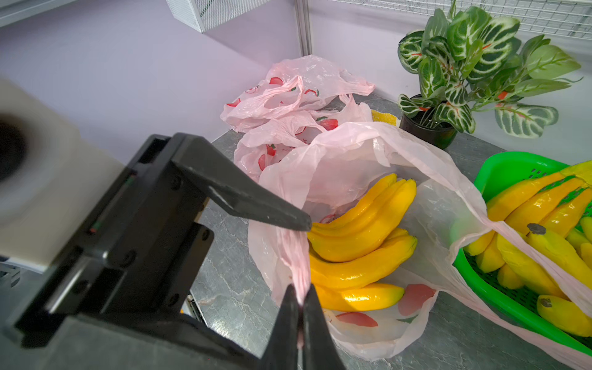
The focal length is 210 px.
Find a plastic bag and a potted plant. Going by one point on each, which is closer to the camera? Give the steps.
Plastic bag: pixel (315, 89), depth: about 63.5 cm
Potted plant: pixel (465, 58), depth: about 24.8 cm
Depths: 24.8 < 63.5
Closer to the camera: potted plant
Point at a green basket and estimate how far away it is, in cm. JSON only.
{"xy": [508, 167], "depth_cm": 37.6}
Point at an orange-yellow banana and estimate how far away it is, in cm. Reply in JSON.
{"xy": [354, 245], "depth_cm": 28.9}
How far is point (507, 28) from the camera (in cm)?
20.3
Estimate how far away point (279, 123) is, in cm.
50.6
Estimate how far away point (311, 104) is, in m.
0.593
